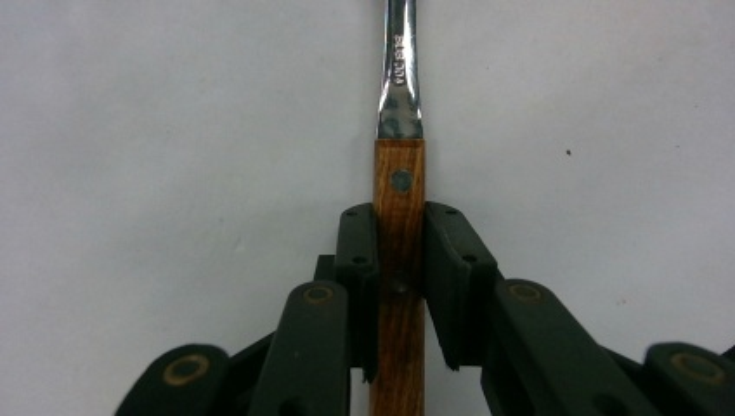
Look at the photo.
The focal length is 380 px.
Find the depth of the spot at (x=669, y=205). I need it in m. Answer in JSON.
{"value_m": 0.112}

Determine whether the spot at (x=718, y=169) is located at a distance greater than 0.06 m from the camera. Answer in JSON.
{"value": true}

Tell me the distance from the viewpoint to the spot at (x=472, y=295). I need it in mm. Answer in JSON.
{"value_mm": 70}

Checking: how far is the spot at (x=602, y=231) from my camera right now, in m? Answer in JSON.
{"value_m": 0.113}

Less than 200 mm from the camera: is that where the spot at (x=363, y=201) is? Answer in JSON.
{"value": true}

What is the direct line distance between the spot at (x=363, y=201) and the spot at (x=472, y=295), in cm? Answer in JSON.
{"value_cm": 4.6}

